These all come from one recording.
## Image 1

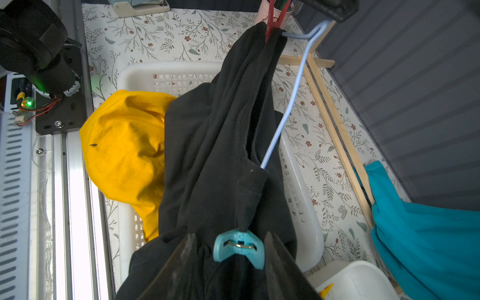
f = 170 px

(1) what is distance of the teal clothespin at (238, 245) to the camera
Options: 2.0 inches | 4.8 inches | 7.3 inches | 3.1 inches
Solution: 4.8 inches
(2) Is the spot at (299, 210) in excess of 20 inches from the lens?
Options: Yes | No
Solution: No
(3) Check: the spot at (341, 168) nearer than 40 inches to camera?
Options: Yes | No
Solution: Yes
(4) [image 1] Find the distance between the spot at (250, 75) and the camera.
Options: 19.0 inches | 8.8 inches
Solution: 8.8 inches
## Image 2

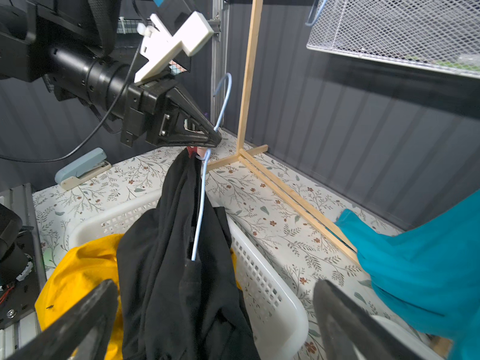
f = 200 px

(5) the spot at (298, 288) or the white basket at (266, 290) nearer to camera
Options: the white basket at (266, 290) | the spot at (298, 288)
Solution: the white basket at (266, 290)
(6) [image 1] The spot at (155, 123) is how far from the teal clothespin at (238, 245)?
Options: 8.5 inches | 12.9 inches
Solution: 8.5 inches
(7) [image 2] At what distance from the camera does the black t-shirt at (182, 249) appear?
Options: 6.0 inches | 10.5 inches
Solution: 10.5 inches
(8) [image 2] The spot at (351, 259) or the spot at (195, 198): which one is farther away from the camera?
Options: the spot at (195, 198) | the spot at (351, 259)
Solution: the spot at (351, 259)
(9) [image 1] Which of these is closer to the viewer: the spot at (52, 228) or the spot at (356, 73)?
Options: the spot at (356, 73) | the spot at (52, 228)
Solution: the spot at (52, 228)
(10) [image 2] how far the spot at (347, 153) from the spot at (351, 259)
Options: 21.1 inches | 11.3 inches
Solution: 11.3 inches
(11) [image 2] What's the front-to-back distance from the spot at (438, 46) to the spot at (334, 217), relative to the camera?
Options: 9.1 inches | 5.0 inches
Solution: 9.1 inches
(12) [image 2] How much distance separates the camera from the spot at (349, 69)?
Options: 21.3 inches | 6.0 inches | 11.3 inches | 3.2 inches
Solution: 21.3 inches
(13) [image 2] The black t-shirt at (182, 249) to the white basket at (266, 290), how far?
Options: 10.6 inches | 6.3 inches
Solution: 6.3 inches
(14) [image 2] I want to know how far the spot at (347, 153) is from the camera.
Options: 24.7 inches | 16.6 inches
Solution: 24.7 inches
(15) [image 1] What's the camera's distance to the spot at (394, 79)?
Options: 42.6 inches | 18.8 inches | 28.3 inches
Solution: 18.8 inches
